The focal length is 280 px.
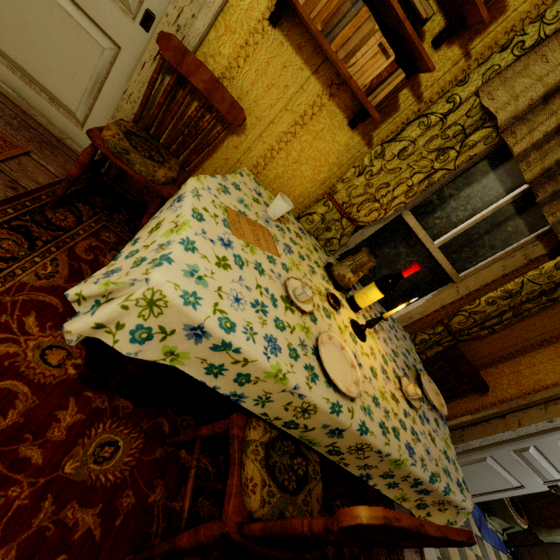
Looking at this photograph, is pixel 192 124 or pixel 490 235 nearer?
pixel 192 124

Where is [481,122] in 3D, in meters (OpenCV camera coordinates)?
(1.11, -0.87, 1.55)

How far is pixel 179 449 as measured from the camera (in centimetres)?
141

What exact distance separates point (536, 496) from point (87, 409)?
5.33 m

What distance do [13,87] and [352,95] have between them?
223 cm

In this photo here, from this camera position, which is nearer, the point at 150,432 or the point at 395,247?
the point at 150,432

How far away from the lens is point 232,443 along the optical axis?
1035 mm

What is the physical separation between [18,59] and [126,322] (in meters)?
2.17

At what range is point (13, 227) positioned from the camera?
143 cm

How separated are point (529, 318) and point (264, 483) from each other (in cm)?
271

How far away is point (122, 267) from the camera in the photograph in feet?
3.15

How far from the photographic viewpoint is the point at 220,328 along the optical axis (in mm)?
881

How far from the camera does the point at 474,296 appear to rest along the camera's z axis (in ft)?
7.80

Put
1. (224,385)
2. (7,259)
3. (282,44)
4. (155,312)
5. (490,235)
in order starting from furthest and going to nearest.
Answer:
(490,235) → (282,44) → (7,259) → (224,385) → (155,312)

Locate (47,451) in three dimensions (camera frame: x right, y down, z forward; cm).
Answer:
(-89, 66, 107)

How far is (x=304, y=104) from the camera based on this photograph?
5.64 ft

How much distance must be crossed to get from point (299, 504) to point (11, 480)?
1.01m

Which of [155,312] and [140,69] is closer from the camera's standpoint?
[155,312]

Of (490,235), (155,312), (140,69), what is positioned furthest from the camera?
(490,235)

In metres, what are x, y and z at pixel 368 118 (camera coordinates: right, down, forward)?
(0.55, -1.00, 1.73)

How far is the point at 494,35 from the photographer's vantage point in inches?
57.6

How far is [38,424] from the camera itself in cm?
109

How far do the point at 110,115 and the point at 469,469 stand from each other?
172 inches
